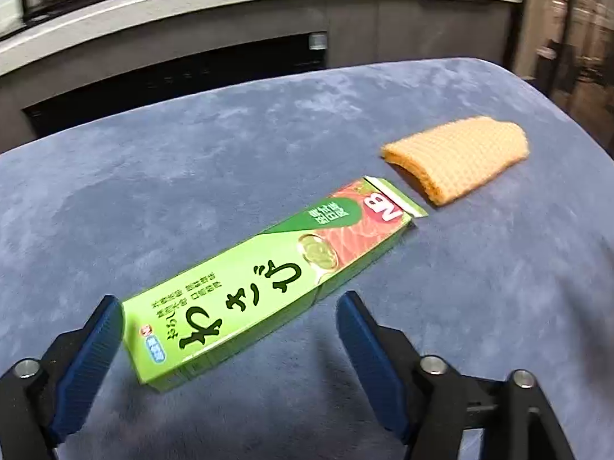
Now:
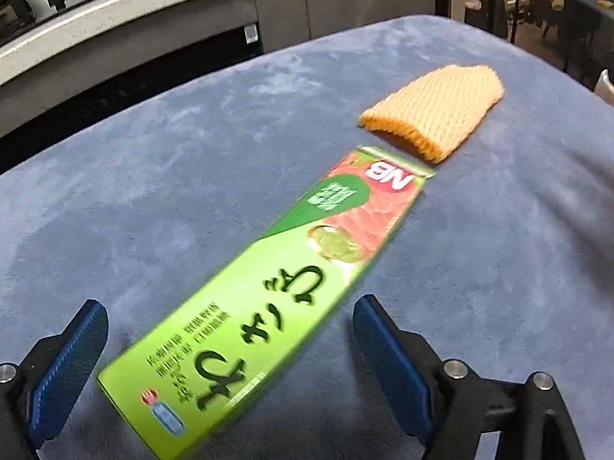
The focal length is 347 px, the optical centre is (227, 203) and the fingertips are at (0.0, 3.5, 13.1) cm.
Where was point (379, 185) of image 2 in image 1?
[372, 213]
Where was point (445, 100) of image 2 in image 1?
[464, 149]
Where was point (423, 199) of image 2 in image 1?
[414, 234]
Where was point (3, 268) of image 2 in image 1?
[49, 212]
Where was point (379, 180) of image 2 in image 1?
[373, 208]
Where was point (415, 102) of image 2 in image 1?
[435, 146]
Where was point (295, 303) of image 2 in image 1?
[272, 288]
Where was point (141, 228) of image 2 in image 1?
[174, 203]
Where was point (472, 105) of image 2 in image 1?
[489, 160]
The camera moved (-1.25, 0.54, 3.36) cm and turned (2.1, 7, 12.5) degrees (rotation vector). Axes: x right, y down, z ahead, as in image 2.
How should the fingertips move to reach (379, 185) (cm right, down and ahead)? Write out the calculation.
Same point in image 1: (372, 213)
Lens distortion: small
Without the rotation = (372, 213) rotated by (-2.1, -7, -12.5) degrees = (325, 199)
Parallax in x = 325 - 379 = -54 px
Pixels from centre = 325 - 227 = 98 px
Depth = (focal length * move right - pixels from centre * move ahead) / parallax = (347 * (-1.25) - 98 * 3.36) / (-54) = (-433.75 - 329.28) / (-54) = -763.03 / (-54) = 14.1 cm
Right of the camera ≈ 6.6 cm
Down from the camera ≈ -0.8 cm
Offset = (right, down, depth) - fingertips = (6.6, -0.8, 14.1) - (0.0, 3.5, 13.1) = (6.6, -4.3, 1.0) cm
Between the fingers? no
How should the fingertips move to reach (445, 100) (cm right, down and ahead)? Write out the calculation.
Same point in image 1: (464, 149)
Lens distortion: large, but it has little effect on this depth
Without the rotation = (464, 149) rotated by (-2.1, -7, -12.5) degrees = (391, 123)
Parallax in x = 391 - 445 = -54 px
Pixels from centre = 391 - 227 = 164 px
Depth = (focal length * move right - pixels from centre * move ahead) / parallax = (347 * (-1.25) - 164 * 3.36) / (-54) = (-433.75 - 551.04) / (-54) = -984.79 / (-54) = 18.2 cm
Right of the camera ≈ 13.8 cm
Down from the camera ≈ -6.6 cm
Offset = (right, down, depth) - fingertips = (13.8, -6.6, 18.2) - (0.0, 3.5, 13.1) = (13.8, -10.1, 5.1) cm
Between the fingers? no
